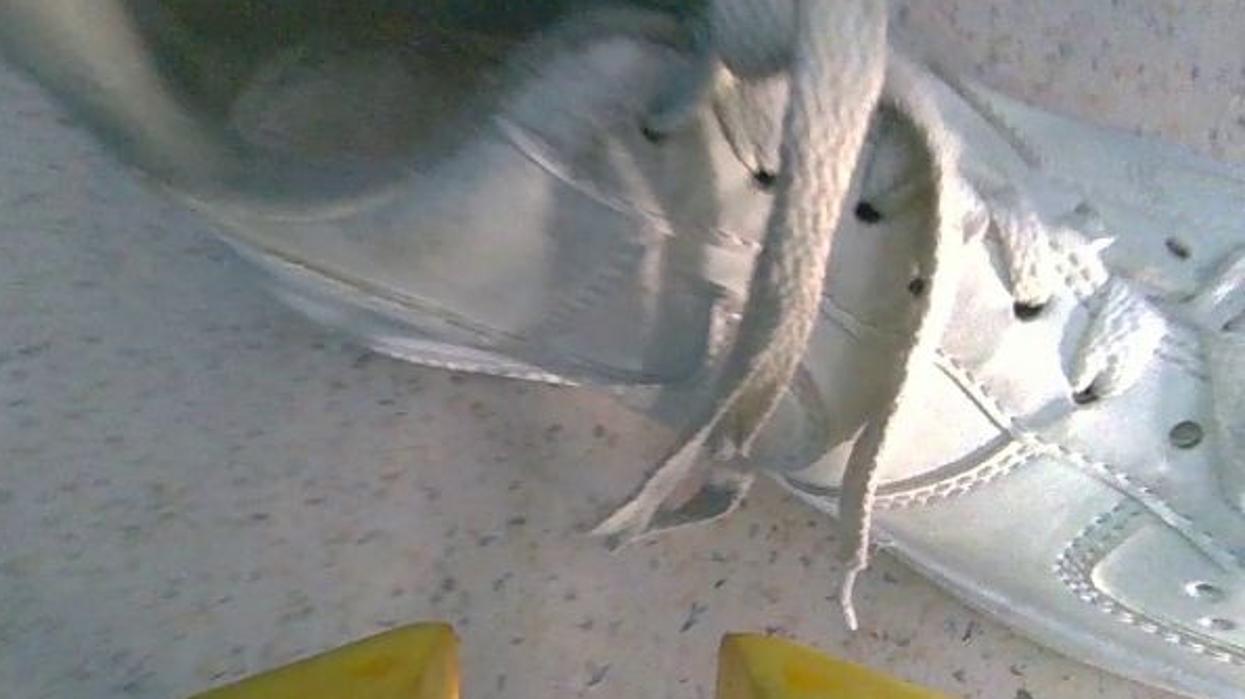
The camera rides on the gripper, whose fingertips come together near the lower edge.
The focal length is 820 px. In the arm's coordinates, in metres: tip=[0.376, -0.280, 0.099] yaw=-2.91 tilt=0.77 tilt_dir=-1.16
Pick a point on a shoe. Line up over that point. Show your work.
Shoe: pixel (540, 132)
Where the gripper would land: (655, 649)
Gap right in the image ≈ -0.003 m
Gap up in the image ≈ 0.060 m
Image right, in the arm's axes = (cos(yaw), sin(yaw)) = (cos(-2.91), sin(-2.91)) = (-0.973, -0.230)
Image up, in the arm's axes = (-sin(yaw), cos(yaw)) = (0.230, -0.973)
Move = gap right · image right + gap up · image up = -0.003 · (-0.973, -0.230) + 0.060 · (0.230, -0.973) = (0.017, -0.058) m
Goal = tip + move = (0.376, -0.280) + (0.017, -0.058) = (0.393, -0.338) m
Length of the move = √(0.017² + (-0.058)²) = 0.060 m
Lined up to begin with (within 0.02 m)? 0.060 ≥ 0.02, so no
